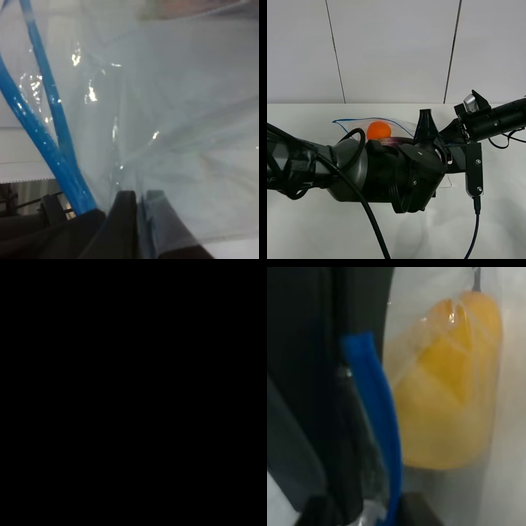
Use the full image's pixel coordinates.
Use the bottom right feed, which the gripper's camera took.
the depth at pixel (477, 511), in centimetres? 25.2
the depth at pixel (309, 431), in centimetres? 9.8
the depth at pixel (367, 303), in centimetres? 9.0
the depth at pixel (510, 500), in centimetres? 24.0
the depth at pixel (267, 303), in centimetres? 7.6
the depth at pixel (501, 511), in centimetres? 24.3
